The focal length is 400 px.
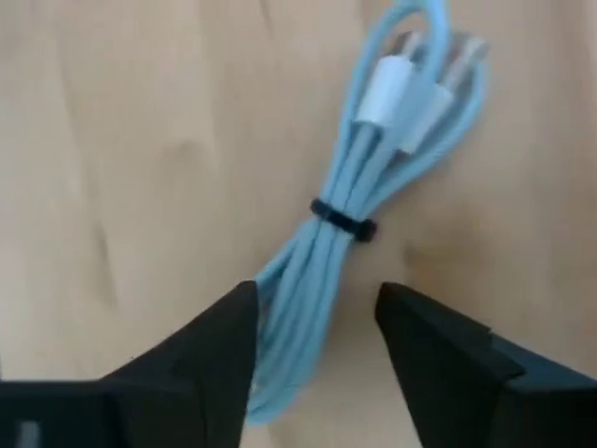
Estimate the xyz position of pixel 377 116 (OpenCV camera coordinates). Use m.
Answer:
(0.017, -0.023, 0.085)

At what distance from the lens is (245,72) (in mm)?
99

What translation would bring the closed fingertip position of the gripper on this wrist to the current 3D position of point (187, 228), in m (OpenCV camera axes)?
(-0.039, -0.018, 0.003)

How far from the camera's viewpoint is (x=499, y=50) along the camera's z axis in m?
0.09

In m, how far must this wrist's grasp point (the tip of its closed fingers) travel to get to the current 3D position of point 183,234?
0.04

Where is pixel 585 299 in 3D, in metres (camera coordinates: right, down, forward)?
(0.063, 0.016, 0.088)

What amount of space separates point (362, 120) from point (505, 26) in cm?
3.6

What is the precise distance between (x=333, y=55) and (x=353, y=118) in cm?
1.7

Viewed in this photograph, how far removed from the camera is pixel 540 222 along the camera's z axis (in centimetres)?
8.9

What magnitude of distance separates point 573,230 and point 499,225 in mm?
15

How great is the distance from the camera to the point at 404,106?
3.39 inches

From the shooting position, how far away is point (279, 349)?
9.7cm

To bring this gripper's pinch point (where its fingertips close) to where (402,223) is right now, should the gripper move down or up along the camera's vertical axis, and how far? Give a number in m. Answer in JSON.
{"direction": "up", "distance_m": 0.019}

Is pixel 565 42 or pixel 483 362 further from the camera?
pixel 565 42

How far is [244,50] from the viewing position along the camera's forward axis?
0.325 ft

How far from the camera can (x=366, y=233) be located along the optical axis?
94mm

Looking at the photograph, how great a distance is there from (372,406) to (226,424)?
0.04 metres

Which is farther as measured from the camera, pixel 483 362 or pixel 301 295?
pixel 301 295

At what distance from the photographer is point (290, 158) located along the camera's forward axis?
9.9 cm

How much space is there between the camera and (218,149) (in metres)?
0.10

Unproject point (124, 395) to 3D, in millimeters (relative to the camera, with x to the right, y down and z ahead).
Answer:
(-16, 15, 36)

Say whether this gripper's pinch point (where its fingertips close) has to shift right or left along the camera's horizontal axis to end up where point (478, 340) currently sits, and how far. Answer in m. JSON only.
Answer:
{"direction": "right", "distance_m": 0.024}

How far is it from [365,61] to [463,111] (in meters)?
0.02

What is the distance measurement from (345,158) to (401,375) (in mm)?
54
